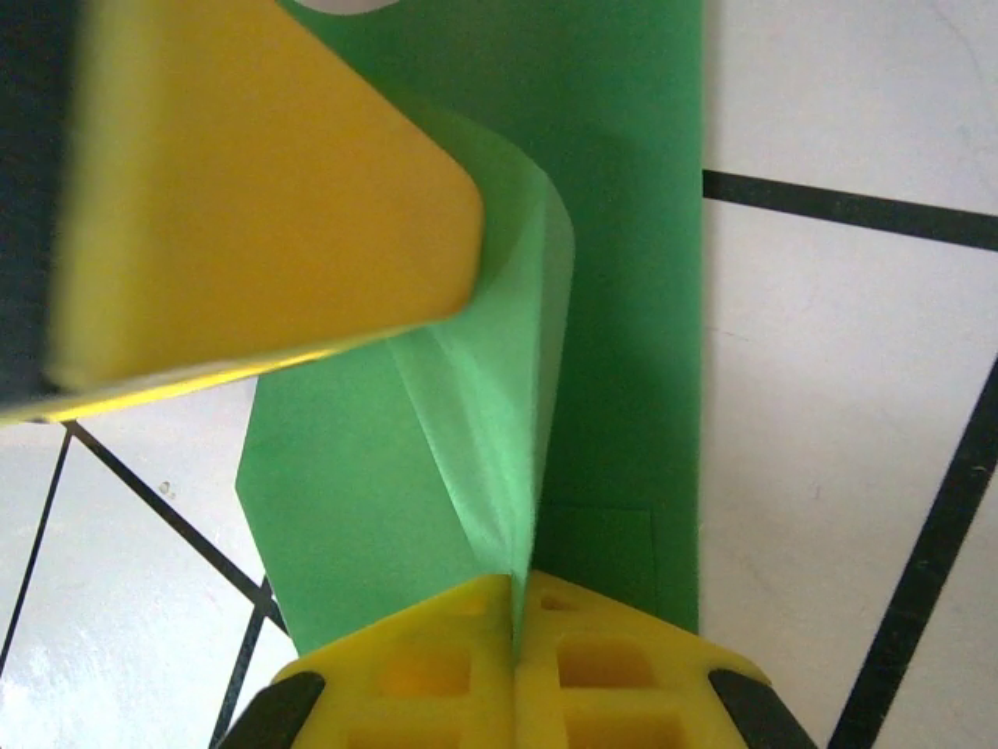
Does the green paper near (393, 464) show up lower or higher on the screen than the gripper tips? Higher.
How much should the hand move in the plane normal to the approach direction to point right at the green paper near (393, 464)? Left: 21 millimeters, up: 10 millimeters.
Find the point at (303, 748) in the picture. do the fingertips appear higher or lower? Higher.
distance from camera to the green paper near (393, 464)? 110 millimeters.
